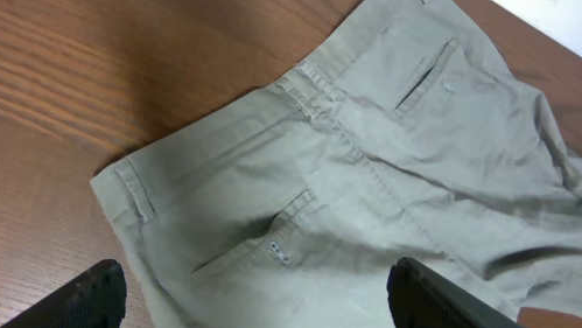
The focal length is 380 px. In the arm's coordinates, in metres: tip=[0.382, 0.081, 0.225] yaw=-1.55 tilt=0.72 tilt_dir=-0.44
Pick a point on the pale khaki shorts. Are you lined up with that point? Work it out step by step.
Pale khaki shorts: at (391, 156)
Spot straight below the gripper: (153, 230)
Offset right in the picture ~ 0.242 m
Offset up in the picture ~ 0.074 m
Picture right, in the arm's axes = (cos(yaw), sin(yaw)) = (cos(-1.55), sin(-1.55)) = (0.021, -1.000)
Picture up, in the arm's axes = (-sin(yaw), cos(yaw)) = (1.000, 0.021)
Move = offset right * picture right + offset up * picture up = 0.242 * (0.021, -1.000) + 0.074 * (1.000, 0.021) = (0.079, -0.240) m
New position = tip + move = (0.382, 0.081) + (0.079, -0.240) = (0.461, -0.159) m
Length of the move = sqrt(0.079**2 + (-0.240)**2) = 0.253 m
Lined up (within 0.02 m)? 0.253 >= 0.02, so no
